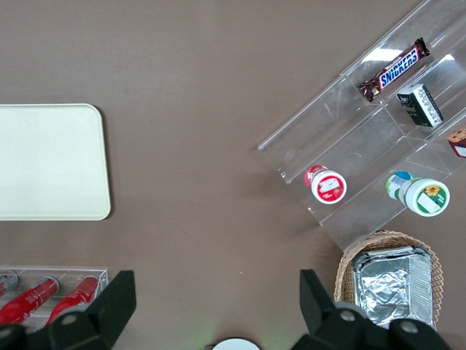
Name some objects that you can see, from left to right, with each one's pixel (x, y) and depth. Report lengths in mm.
1. white red container: [328, 187]; 426 mm
2. wicker basket: [344, 290]; 637 mm
3. clear plastic tray: [365, 142]; 604 mm

